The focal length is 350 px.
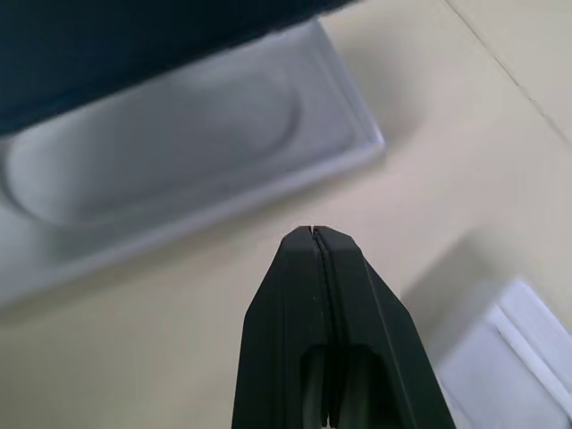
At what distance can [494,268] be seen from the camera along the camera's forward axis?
0.159 meters

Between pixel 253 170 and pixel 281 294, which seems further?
pixel 253 170

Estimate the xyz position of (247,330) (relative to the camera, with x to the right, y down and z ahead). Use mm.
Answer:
(-6, 21, 63)

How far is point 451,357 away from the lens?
13.9 cm

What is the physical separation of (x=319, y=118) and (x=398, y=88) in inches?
1.86

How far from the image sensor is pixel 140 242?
13.9 cm

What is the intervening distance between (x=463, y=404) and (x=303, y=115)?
137mm

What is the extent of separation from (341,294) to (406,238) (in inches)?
4.03

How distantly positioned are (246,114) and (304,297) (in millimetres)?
115

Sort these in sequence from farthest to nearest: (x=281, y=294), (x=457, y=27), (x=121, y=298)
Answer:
(x=457, y=27) > (x=121, y=298) > (x=281, y=294)

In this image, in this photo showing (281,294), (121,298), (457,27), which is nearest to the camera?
(281,294)

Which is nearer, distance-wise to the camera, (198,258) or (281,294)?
(281,294)

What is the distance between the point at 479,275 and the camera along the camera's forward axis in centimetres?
15.6

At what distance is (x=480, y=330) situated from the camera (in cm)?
14.5

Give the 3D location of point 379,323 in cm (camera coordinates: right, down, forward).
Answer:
(1.7, 1.9, 6.2)

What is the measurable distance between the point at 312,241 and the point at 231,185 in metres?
0.075

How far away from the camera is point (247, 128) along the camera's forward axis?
15.9 centimetres

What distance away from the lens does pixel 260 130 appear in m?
0.160

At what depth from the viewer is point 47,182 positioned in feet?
0.475

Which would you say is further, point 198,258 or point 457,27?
point 457,27

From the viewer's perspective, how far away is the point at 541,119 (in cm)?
19.5

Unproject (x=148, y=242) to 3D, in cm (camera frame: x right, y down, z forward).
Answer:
(-5.2, 1.1, 13.9)

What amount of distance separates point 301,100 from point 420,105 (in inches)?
2.46
